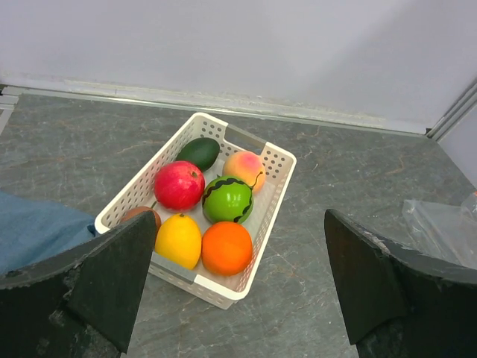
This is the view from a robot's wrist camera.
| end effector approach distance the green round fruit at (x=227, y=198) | 17.7 cm |
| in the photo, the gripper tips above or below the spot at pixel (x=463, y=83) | below |
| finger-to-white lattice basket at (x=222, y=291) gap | 22.5 cm |
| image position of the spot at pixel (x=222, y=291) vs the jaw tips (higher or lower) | lower |
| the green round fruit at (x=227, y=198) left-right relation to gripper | left |
